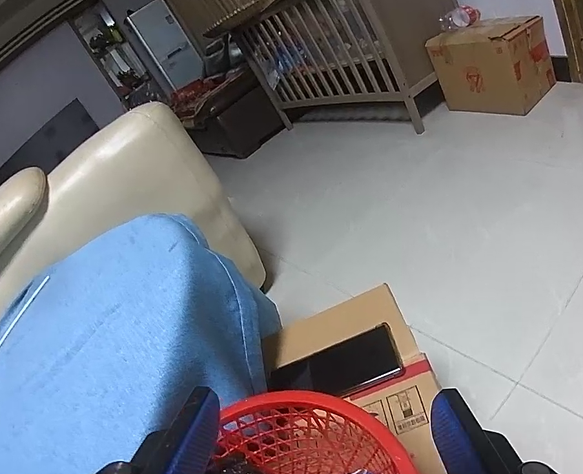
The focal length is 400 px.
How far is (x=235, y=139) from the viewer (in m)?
2.698

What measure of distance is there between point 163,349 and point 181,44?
15.490 ft

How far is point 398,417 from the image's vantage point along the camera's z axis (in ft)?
1.207

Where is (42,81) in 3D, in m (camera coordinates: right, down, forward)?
(-2.956, -1.936, 3.801)

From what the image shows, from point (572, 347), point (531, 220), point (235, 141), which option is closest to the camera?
point (572, 347)

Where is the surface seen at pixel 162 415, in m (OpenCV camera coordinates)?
(-0.107, 0.141, 0.287)

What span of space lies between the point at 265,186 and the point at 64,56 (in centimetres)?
365.4

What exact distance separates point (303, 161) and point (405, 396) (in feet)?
6.334

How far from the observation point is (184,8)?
3.788m

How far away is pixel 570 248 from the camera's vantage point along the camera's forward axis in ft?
2.931

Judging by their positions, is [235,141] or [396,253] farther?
[235,141]

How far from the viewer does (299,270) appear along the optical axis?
1.441 m

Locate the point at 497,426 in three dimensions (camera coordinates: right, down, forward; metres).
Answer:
(0.419, 0.379, 0.664)

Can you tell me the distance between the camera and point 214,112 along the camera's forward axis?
2606mm

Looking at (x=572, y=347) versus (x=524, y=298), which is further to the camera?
(x=524, y=298)

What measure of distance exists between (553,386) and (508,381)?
106 millimetres

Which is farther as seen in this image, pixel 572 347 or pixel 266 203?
pixel 266 203

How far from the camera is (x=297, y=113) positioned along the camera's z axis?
2.843 m

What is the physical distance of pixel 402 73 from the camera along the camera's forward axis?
1.662 meters

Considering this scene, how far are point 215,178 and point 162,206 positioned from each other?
0.194m

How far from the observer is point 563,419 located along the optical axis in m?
0.592

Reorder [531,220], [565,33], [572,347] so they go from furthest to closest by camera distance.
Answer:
[565,33] → [531,220] → [572,347]

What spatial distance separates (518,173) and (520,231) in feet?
1.029
